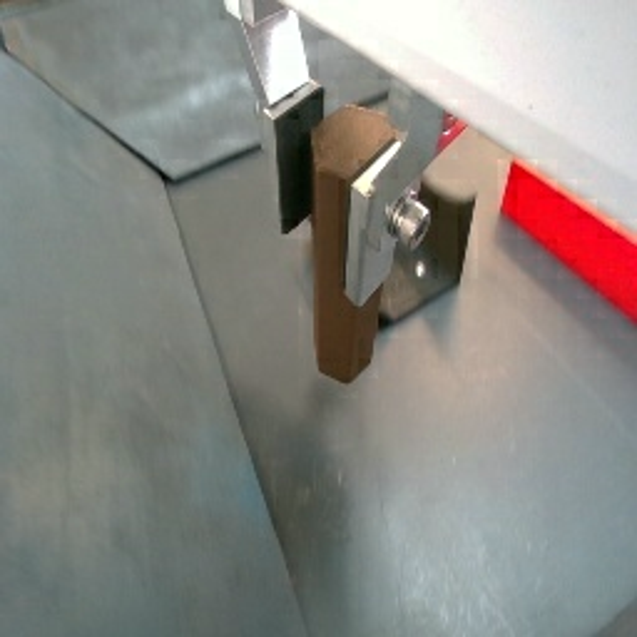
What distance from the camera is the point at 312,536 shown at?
262 mm

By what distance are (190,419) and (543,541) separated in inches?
9.48

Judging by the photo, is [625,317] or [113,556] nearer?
[113,556]

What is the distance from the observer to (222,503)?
0.796 feet

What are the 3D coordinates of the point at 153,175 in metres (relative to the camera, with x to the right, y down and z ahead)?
(-0.203, -0.137, 0.494)

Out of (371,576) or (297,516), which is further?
(297,516)

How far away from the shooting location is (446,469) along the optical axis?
0.908 feet

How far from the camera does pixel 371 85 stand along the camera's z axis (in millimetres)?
566

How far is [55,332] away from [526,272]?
389 mm

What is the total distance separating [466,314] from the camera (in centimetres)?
34.8

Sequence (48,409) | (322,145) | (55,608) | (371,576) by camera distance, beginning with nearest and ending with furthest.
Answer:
1. (322,145)
2. (55,608)
3. (48,409)
4. (371,576)

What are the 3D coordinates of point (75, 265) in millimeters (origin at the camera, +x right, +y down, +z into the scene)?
(-182, -31, 298)

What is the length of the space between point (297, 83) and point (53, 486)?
181 millimetres

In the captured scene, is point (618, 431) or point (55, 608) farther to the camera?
point (618, 431)

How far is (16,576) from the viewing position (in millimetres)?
159

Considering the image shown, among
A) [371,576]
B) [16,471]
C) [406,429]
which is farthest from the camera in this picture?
[406,429]

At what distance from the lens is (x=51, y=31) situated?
480 mm

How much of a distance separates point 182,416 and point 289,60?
7.86 inches

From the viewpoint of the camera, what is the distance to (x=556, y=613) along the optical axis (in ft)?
0.740

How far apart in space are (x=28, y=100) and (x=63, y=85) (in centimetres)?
7.5

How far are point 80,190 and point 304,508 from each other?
30.5cm

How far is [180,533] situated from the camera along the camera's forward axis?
0.699ft

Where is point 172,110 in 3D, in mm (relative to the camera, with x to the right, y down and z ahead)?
(-182, -205, 507)
